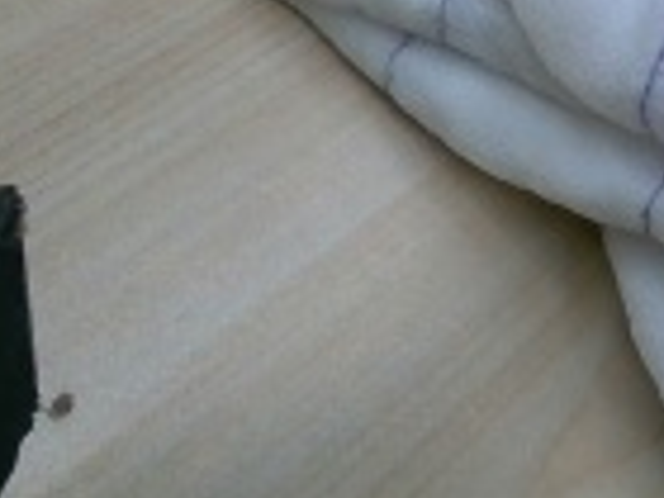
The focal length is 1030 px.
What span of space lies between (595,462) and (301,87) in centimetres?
7.0

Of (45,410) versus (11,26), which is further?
(11,26)

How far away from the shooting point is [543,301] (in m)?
0.150

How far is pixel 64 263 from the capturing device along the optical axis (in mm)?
140

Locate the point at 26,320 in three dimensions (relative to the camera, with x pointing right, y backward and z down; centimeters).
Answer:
(-2.8, -9.5, 0.6)

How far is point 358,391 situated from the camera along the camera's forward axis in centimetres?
13.9

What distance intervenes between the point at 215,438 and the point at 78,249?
32mm

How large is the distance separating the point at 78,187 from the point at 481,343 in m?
0.061

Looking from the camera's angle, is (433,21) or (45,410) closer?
(45,410)

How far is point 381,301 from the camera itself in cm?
14.5

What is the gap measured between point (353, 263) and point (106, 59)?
0.163ft

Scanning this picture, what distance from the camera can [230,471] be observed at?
0.430 feet

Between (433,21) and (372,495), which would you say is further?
(433,21)

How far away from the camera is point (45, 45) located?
0.156 metres

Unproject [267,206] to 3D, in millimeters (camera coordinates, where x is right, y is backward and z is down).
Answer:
(-9, -150, -6)

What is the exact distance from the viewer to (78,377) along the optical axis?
0.133m

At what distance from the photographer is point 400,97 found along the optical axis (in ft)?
0.526

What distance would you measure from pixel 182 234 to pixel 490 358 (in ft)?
0.152

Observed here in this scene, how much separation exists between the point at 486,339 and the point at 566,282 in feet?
0.054

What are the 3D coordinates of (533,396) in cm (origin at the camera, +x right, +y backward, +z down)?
(2.8, -14.3, 2.0)

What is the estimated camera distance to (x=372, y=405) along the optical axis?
0.453 ft
